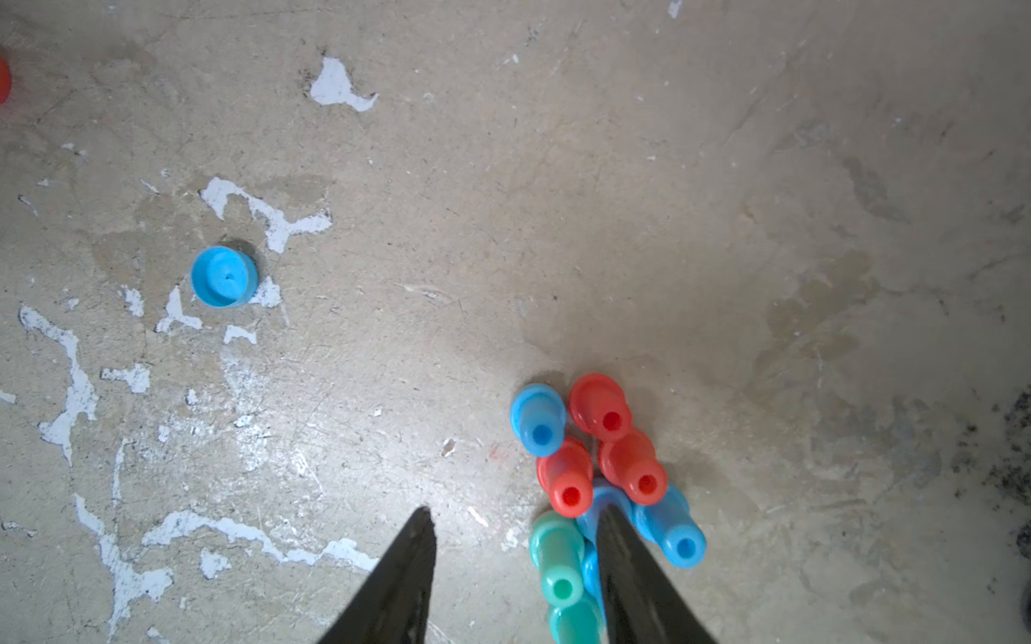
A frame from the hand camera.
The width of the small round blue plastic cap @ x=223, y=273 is 3.0 cm.
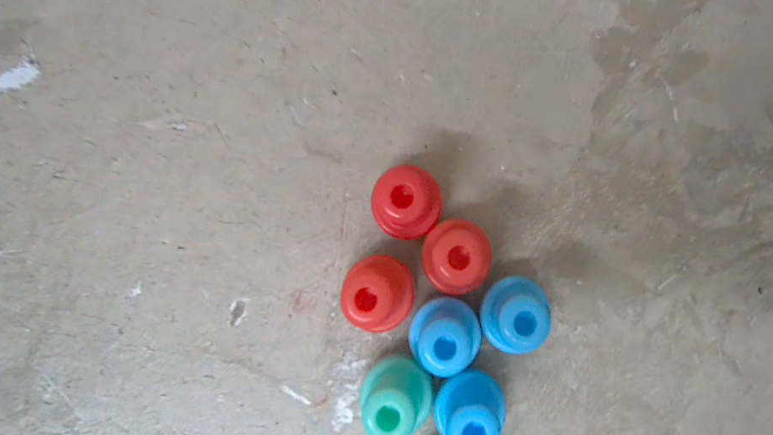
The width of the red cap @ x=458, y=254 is 2.3 cm.
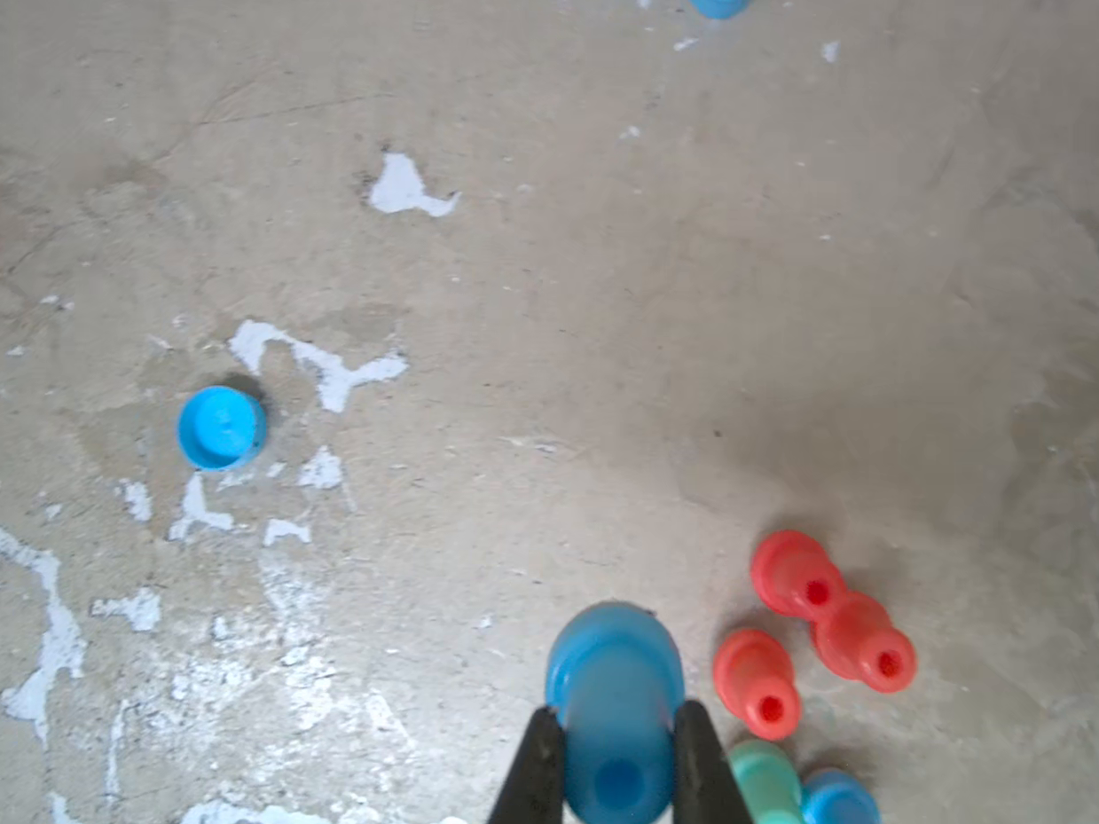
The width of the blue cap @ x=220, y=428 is 3.1 cm.
